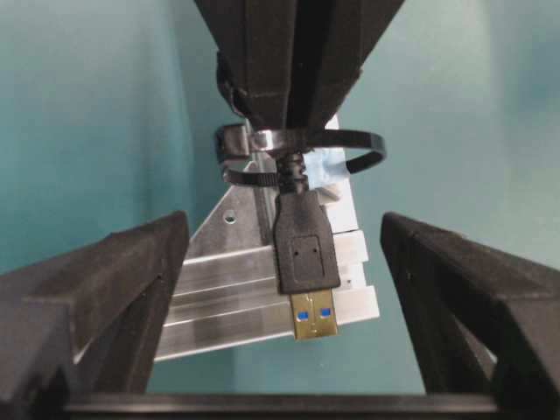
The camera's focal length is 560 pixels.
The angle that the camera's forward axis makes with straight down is 11 deg.
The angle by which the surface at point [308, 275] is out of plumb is 84 deg.
